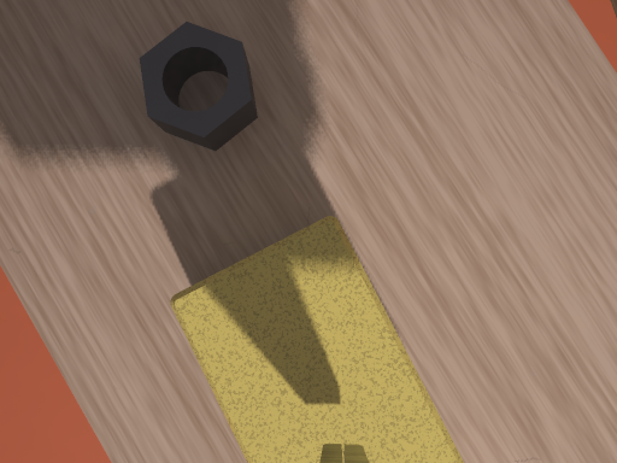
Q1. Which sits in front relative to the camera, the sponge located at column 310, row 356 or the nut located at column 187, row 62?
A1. sponge

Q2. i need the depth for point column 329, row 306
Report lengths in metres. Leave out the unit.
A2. 0.140

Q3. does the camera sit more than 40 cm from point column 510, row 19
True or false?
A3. False

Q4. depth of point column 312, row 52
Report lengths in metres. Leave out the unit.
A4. 0.180

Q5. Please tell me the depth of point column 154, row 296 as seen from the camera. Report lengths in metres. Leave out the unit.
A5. 0.174

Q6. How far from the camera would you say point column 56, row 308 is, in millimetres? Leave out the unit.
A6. 173

